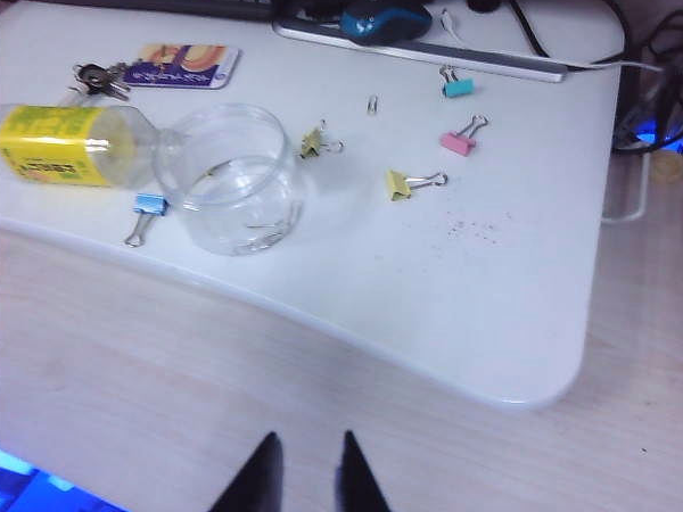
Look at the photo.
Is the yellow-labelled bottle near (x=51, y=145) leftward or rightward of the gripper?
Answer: Left
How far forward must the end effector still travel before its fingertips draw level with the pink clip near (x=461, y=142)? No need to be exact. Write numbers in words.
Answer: Thirty-five centimetres
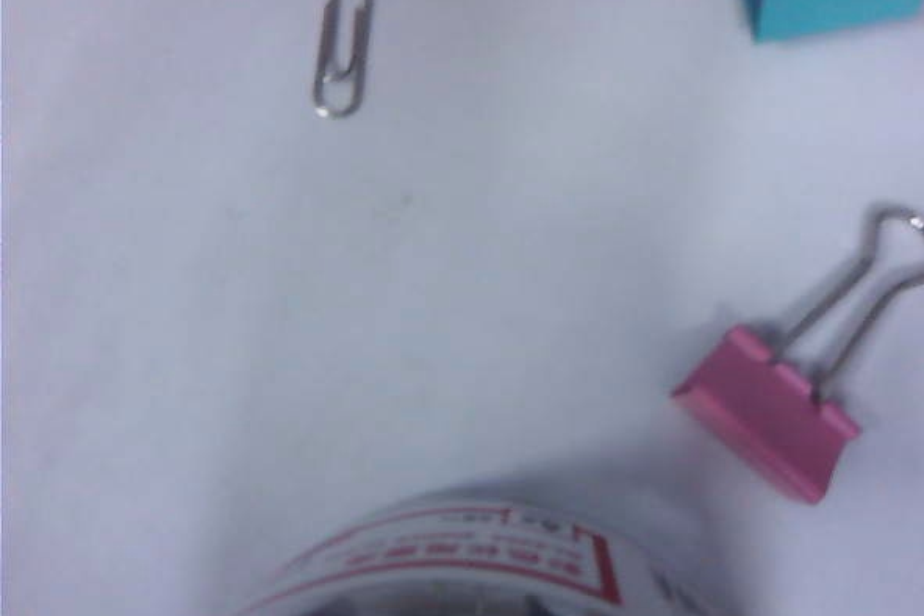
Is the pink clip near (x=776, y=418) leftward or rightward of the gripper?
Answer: Right
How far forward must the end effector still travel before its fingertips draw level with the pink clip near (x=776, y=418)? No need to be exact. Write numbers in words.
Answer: Three centimetres
